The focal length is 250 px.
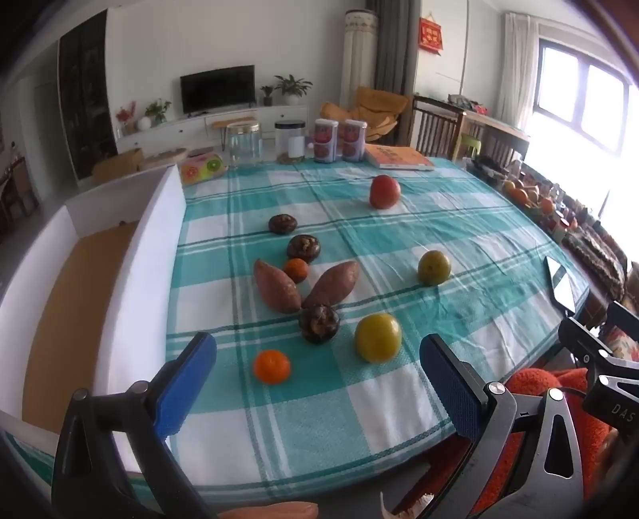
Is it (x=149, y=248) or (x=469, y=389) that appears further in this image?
(x=149, y=248)

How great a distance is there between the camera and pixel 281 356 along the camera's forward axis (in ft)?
0.727

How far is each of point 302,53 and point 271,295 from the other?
3066mm

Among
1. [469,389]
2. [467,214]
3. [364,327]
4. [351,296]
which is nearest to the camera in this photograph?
[469,389]

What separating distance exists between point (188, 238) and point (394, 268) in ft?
1.106

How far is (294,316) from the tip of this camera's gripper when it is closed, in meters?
0.156

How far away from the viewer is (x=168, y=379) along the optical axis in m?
0.070

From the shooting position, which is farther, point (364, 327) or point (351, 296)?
point (351, 296)

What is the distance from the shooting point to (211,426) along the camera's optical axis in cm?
17.9

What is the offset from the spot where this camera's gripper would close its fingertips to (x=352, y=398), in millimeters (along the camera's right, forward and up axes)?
(35, 80, -94)

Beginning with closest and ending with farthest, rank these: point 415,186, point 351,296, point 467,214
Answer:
point 351,296 < point 467,214 < point 415,186

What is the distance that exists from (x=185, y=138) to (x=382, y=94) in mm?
2170

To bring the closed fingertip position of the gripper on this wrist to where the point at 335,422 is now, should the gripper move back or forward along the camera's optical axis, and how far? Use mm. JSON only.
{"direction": "forward", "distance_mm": 63}

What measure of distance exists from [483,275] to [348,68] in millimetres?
2888

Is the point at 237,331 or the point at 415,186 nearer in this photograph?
the point at 237,331

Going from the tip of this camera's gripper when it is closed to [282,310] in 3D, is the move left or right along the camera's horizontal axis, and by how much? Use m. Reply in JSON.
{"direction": "left", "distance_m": 0.037}

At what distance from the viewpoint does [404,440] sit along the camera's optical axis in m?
0.176

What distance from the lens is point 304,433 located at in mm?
184

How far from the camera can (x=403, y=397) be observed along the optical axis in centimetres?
20.8

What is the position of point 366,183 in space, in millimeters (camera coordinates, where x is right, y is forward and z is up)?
(121, 561, 194)

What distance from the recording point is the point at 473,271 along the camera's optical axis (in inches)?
13.69

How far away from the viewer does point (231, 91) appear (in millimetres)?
2167

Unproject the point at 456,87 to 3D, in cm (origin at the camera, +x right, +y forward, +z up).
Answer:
(163.8, 197.2, 206.6)

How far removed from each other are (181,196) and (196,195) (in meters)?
0.072

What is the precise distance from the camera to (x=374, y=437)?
0.593ft

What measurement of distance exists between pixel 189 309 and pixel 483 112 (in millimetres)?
3250

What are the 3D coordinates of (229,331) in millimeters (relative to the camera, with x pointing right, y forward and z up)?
(-97, 259, -77)
